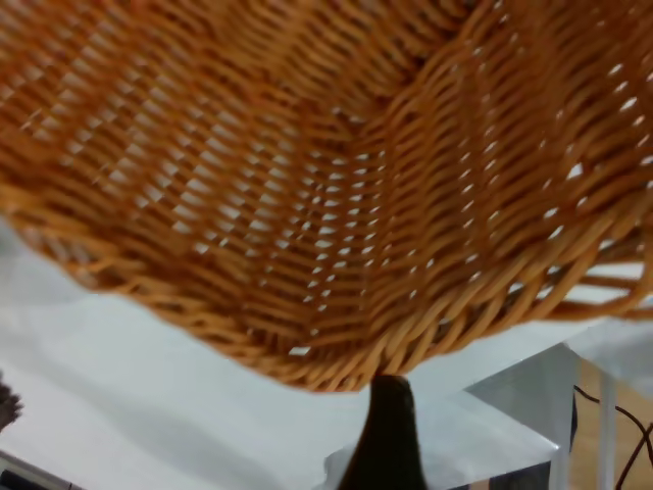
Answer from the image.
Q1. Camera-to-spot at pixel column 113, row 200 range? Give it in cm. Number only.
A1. 21.1

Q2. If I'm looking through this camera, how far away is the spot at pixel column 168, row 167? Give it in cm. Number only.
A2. 22.0

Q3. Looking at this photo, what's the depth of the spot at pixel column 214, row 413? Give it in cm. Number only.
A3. 48.3

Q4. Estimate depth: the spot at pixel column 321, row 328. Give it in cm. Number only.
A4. 20.3

